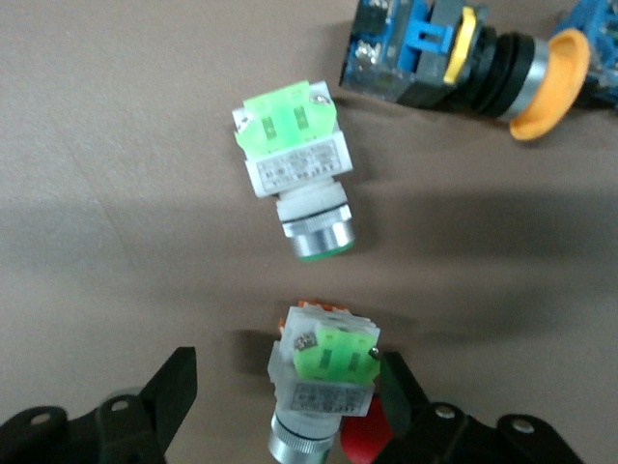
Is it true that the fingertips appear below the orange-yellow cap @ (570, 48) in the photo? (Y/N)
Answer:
Y
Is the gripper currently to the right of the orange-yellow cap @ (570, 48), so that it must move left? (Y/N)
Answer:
N
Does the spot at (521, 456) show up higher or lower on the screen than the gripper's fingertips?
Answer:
lower
